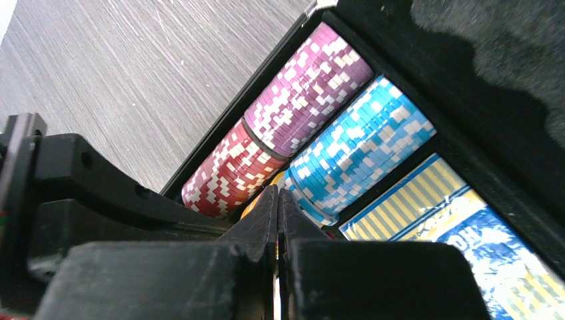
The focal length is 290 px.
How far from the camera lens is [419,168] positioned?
0.468 feet

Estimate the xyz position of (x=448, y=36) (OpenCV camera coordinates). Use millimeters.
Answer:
(70, -53, 121)

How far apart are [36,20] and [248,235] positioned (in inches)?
17.69

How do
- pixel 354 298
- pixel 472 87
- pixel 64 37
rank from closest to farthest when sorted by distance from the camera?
pixel 354 298, pixel 472 87, pixel 64 37

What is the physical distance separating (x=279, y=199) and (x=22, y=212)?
8.7cm

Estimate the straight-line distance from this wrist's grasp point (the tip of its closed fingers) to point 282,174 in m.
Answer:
0.023

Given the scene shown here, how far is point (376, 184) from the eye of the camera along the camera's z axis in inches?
6.05

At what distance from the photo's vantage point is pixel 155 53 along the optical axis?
0.866 feet

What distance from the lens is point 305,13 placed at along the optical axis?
0.161m

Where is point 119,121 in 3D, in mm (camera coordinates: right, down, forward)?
(-168, -41, 292)

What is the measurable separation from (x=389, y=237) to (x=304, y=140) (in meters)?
0.070

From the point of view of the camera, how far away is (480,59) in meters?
0.114

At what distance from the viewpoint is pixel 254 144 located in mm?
163

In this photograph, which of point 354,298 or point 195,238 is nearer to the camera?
point 354,298

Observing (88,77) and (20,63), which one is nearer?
(88,77)

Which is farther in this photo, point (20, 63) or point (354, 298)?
point (20, 63)

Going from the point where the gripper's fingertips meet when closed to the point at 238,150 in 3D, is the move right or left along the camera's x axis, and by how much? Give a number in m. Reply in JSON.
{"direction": "left", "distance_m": 0.023}

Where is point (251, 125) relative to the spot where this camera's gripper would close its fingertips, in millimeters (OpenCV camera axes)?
(-15, -37, 13)

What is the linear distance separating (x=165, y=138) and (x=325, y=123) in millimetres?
163

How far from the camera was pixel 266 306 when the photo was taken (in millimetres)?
65

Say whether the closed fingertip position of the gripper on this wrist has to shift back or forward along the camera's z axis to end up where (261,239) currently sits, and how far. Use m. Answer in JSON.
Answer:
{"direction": "back", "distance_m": 0.069}

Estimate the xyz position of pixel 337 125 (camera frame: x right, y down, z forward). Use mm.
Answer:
(27, -18, 146)

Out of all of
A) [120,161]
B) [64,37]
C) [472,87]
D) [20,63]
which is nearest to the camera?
[472,87]

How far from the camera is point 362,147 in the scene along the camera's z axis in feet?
0.446

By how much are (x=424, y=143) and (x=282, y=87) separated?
0.078 m

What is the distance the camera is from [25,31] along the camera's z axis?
0.369 meters

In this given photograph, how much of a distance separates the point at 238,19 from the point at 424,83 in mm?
154
